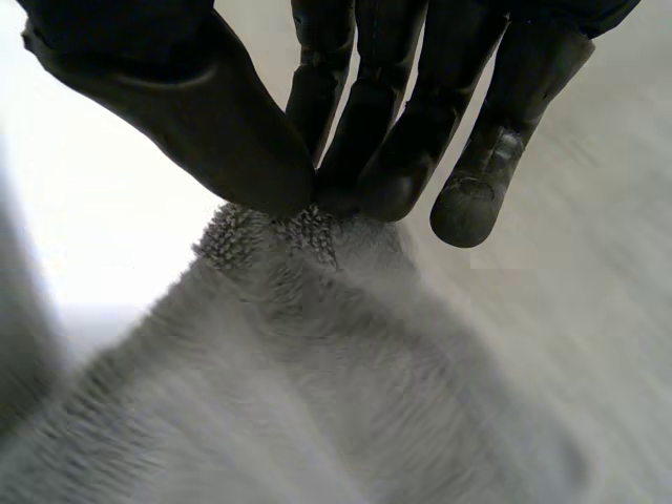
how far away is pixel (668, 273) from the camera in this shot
The depth is 0.448 meters.
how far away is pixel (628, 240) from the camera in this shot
The depth is 0.468 meters.
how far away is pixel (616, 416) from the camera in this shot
The depth is 0.460 meters.
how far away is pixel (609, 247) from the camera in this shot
The depth is 0.476 meters.
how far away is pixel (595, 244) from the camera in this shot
The depth is 0.482 meters.
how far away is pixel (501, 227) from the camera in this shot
The depth is 0.525 meters.
